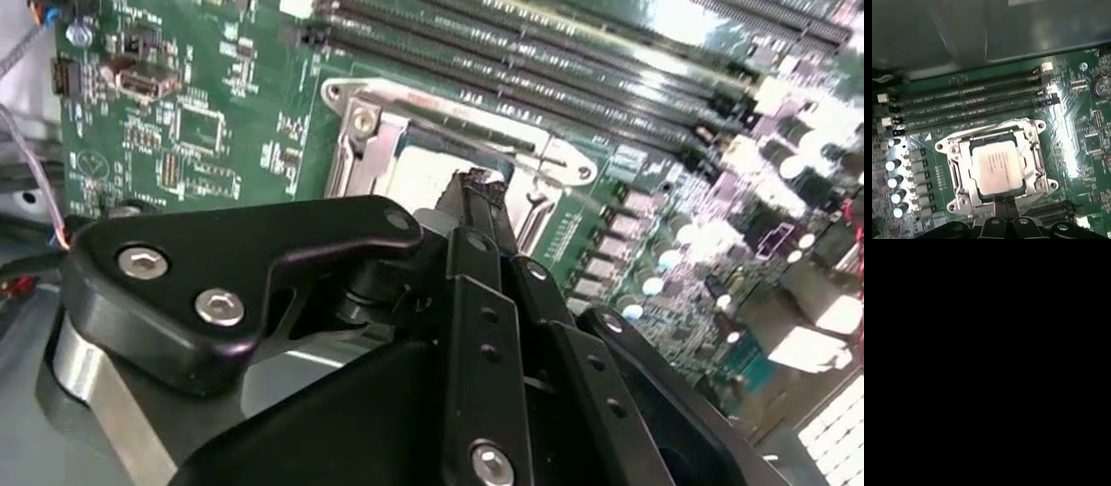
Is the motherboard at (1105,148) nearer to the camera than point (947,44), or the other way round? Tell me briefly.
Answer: Pretty sure it's point (947,44).
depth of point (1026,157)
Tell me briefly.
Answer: Maybe 19.9 centimeters.
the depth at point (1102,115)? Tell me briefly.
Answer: Its depth is about 21.0 centimeters.
